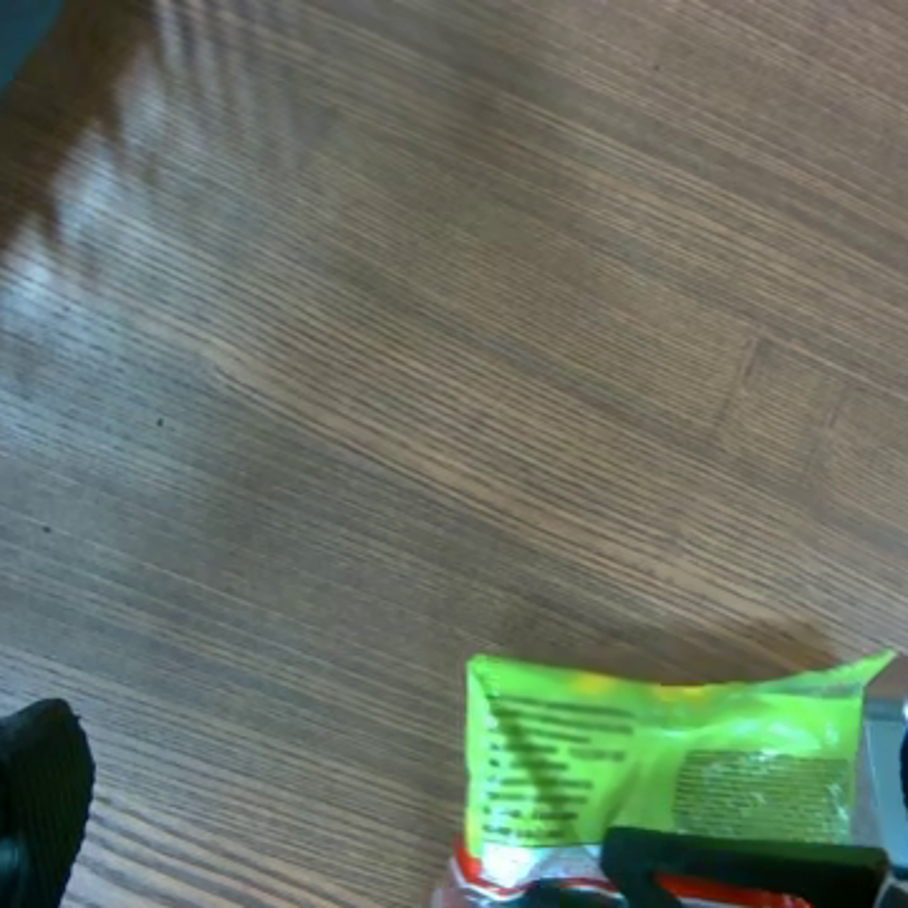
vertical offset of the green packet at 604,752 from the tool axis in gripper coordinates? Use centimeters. Shift 12.0 cm down.
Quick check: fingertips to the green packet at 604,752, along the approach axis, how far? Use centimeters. About 11.5 cm, forward only.
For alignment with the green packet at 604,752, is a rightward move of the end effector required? yes
